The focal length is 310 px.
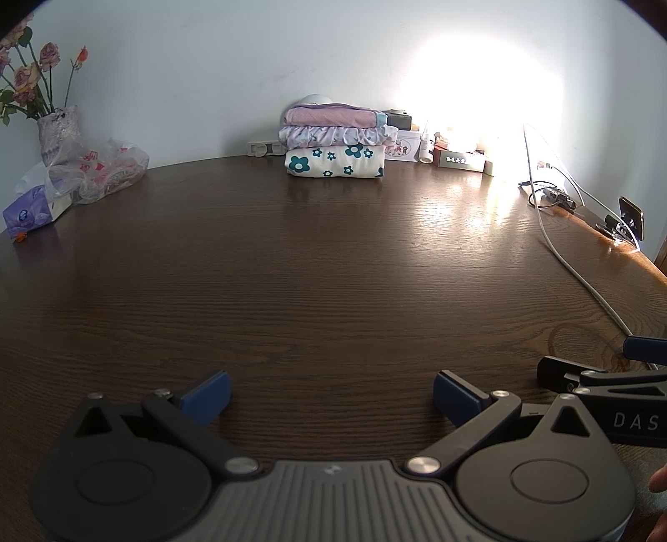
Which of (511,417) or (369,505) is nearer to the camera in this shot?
(369,505)

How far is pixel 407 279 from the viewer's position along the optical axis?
24.0cm

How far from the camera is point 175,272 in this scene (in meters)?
0.250

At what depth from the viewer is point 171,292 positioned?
226 mm

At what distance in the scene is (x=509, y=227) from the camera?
1.106 feet

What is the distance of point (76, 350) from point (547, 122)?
0.938 metres

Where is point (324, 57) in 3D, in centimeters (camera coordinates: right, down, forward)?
(-1.6, -50.8, 49.8)

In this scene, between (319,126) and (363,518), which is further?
(319,126)

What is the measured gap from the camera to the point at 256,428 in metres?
0.141

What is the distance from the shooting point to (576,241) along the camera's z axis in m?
0.325

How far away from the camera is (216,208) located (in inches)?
14.21

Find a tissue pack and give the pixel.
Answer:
(36, 211)

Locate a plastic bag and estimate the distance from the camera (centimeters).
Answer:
[100, 169], 47.8 centimeters

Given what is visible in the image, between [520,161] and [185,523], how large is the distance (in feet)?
2.400

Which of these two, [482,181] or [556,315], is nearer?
[556,315]

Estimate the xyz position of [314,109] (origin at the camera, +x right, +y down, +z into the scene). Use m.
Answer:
(-0.025, -0.274, 0.381)

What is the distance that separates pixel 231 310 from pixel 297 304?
0.047 metres

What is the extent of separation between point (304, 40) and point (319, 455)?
70.1cm

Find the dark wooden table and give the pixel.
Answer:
(317, 267)

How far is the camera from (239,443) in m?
0.133
